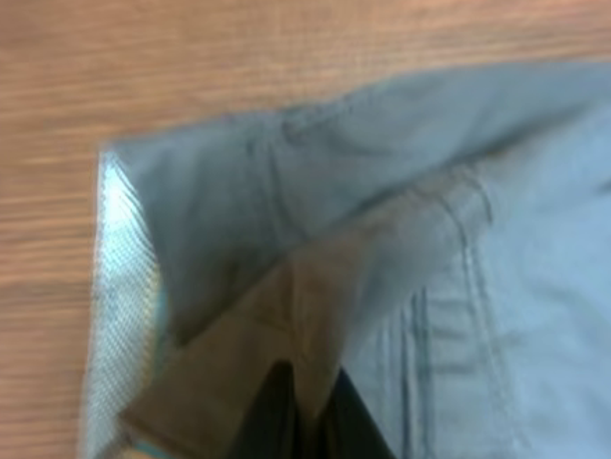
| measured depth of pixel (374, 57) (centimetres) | 15.2 |
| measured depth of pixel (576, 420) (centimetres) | 14.1 |
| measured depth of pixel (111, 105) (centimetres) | 15.5 |
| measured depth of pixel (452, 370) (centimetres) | 14.4 |
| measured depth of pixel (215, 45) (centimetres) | 15.5 |
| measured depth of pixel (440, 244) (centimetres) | 14.4 |
